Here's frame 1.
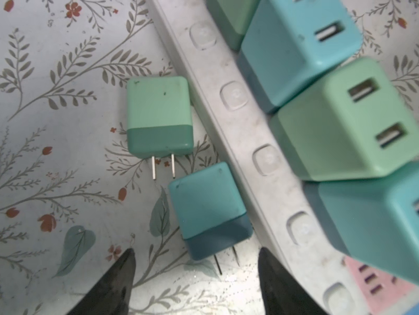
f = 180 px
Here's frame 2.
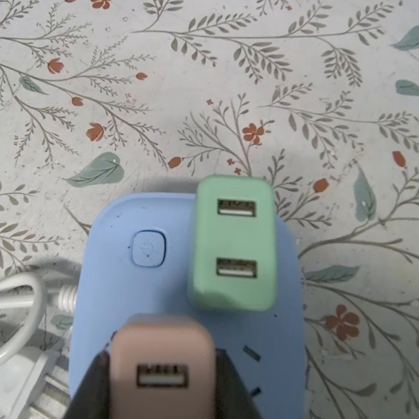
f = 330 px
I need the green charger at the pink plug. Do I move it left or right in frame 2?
left

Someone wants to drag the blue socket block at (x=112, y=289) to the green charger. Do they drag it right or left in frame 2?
right

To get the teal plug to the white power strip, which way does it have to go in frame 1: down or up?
up

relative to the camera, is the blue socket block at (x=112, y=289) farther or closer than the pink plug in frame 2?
farther

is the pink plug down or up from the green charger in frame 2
down

